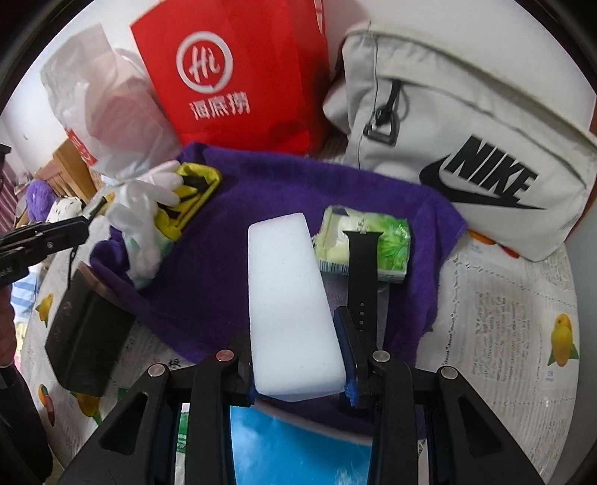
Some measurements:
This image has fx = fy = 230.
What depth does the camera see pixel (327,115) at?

About 225 millimeters

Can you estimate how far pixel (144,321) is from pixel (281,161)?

About 207 millimeters

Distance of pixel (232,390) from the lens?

About 62 millimeters

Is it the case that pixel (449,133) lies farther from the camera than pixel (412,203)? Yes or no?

No

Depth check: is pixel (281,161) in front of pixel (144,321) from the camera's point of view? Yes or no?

No

